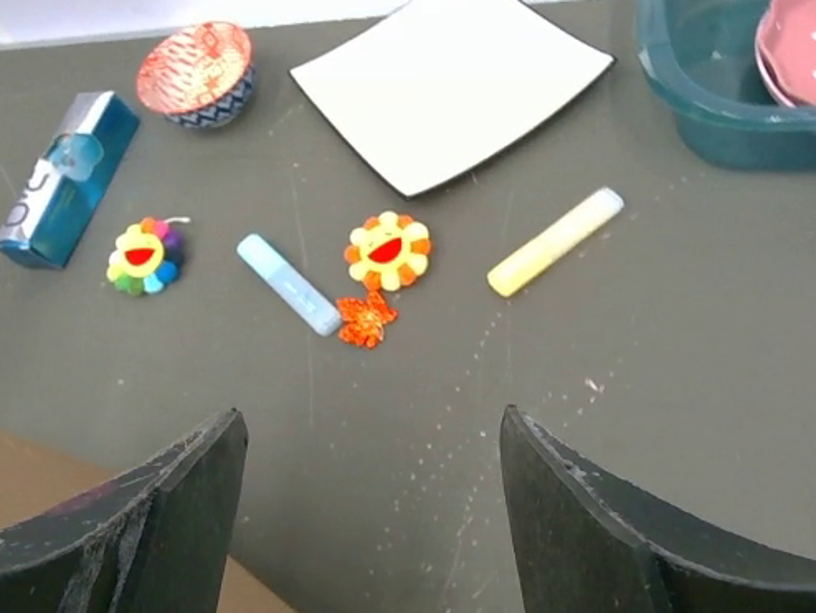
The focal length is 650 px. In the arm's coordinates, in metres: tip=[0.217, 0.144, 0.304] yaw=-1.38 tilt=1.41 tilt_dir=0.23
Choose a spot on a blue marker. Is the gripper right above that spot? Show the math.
Blue marker: pixel (258, 255)
Going straight down, the gripper lands at: (494, 602)
Error right in the image ≈ -0.169 m
Error up in the image ≈ 0.269 m
Image right, in the arm's axes = (cos(yaw), sin(yaw)) = (cos(-1.38), sin(-1.38)) = (0.190, -0.982)
Image up, in the arm's axes = (-sin(yaw), cos(yaw)) = (0.982, 0.190)
Move = error right * image right + error up * image up = -0.169 * (0.190, -0.982) + 0.269 * (0.982, 0.190) = (0.232, 0.217) m
New position = tip + move = (0.217, 0.144) + (0.232, 0.217) = (0.449, 0.361) m
Distance to move = sqrt(0.232^2 + 0.217^2) = 0.318 m
Lined up (within 0.02 m)? 0.318 >= 0.02, so no
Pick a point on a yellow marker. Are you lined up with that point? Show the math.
Yellow marker: pixel (540, 251)
Going straight down, the gripper lands at: (494, 602)
Error right in the image ≈ 0.056 m
Error up in the image ≈ 0.238 m
Image right, in the arm's axes = (cos(yaw), sin(yaw)) = (cos(-1.38), sin(-1.38)) = (0.190, -0.982)
Image up, in the arm's axes = (-sin(yaw), cos(yaw)) = (0.982, 0.190)
Move = error right * image right + error up * image up = 0.056 * (0.190, -0.982) + 0.238 * (0.982, 0.190) = (0.244, -0.010) m
New position = tip + move = (0.217, 0.144) + (0.244, -0.010) = (0.461, 0.134) m
Distance to move = sqrt(0.244^2 + (-0.010)^2) = 0.244 m
Lined up (within 0.02 m)? 0.244 >= 0.02, so no
